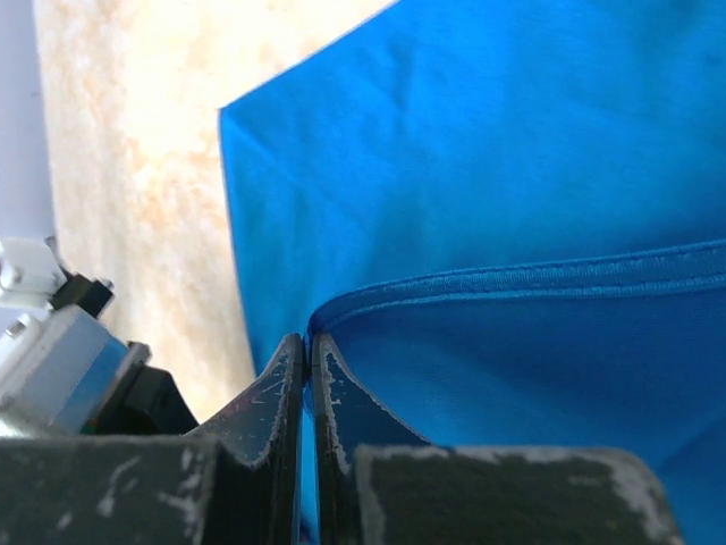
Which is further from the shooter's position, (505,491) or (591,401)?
(591,401)

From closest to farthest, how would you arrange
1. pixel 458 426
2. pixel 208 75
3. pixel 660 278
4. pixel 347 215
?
pixel 660 278 < pixel 458 426 < pixel 347 215 < pixel 208 75

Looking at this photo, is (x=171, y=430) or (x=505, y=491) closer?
(x=505, y=491)

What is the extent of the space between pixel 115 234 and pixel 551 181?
42.6cm

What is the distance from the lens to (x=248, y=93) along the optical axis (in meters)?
0.22

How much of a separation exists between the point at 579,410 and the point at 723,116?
0.07 metres

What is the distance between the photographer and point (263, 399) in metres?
0.09

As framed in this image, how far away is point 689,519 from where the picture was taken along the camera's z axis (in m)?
0.12

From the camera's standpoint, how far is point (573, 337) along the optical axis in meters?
0.13

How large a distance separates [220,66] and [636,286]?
227 millimetres

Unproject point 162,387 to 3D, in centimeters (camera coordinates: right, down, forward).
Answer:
(-8.5, 4.9, 20.1)

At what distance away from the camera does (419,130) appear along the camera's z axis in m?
0.16

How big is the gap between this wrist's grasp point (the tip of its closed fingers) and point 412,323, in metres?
0.03

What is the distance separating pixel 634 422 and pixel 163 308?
0.35 m

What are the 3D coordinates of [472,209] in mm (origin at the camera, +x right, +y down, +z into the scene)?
(32, -19, 148)

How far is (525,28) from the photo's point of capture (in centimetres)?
12.7

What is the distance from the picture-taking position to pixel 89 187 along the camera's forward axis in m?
0.48

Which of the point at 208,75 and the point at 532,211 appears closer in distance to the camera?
the point at 532,211

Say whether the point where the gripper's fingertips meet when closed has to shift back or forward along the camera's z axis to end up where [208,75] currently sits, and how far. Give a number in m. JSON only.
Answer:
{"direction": "forward", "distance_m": 0.118}

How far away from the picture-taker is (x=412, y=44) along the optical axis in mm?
151

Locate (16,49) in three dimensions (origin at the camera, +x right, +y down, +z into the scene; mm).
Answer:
(-431, -278, 572)

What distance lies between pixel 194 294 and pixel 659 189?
28.8 cm

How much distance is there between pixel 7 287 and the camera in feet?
0.47

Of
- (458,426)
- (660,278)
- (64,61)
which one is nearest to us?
(660,278)

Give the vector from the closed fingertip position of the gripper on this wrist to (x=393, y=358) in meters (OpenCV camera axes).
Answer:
(0.026, 0.006, 0.013)

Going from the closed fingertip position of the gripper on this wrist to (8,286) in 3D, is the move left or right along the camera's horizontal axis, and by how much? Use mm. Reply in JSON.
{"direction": "left", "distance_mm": 95}

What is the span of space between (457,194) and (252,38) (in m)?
0.14
